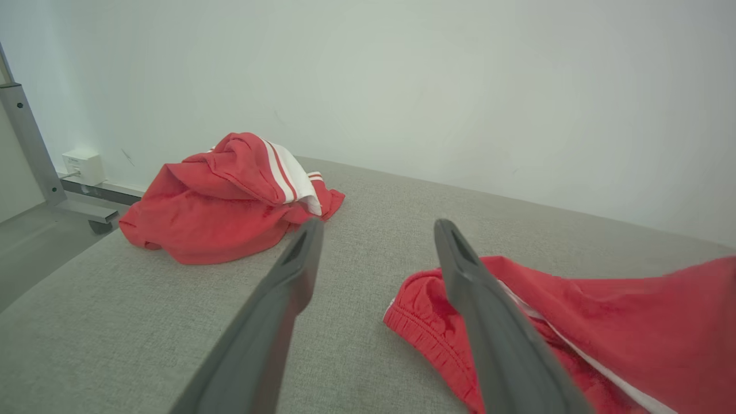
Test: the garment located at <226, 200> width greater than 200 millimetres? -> nope
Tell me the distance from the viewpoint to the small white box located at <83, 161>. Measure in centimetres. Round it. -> 77 centimetres
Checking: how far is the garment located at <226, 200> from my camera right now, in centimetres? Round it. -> 24 centimetres
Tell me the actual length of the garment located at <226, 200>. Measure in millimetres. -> 177 millimetres
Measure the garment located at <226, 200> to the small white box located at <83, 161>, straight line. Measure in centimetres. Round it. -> 87 centimetres
